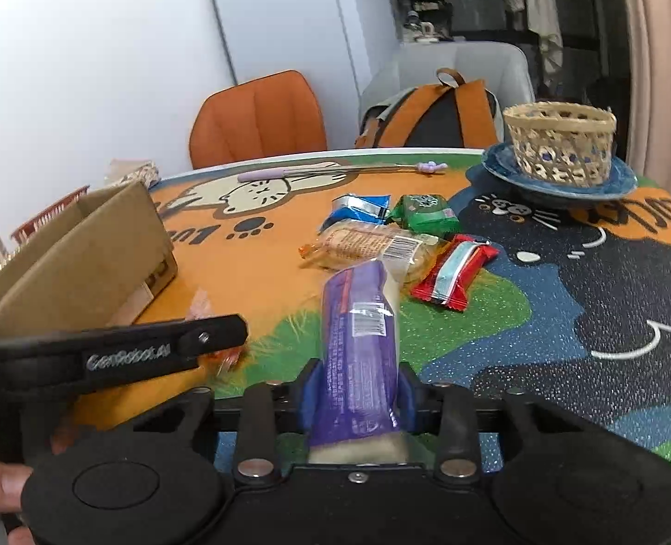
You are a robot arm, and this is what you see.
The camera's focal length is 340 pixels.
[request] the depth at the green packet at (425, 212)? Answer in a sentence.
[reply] The green packet at (425, 212) has a depth from the camera of 23.7 cm.
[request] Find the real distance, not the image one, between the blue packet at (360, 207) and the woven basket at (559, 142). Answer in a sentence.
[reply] The actual distance between the blue packet at (360, 207) and the woven basket at (559, 142) is close to 17.9 cm.
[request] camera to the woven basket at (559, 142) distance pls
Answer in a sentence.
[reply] In this image, the depth of the woven basket at (559, 142) is roughly 22.6 cm.
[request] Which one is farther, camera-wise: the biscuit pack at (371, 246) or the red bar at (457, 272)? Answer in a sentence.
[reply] Between the red bar at (457, 272) and the biscuit pack at (371, 246), the one that lies farther from the camera is the biscuit pack.
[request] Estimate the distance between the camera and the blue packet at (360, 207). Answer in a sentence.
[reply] Measured from the camera, the blue packet at (360, 207) is 28.2 cm away.
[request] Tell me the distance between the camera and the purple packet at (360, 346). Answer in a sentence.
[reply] The distance from the camera to the purple packet at (360, 346) is 12.7 cm.
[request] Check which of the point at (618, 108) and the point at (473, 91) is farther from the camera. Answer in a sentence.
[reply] Between the point at (473, 91) and the point at (618, 108), the one that lies farther from the camera is the point at (618, 108).
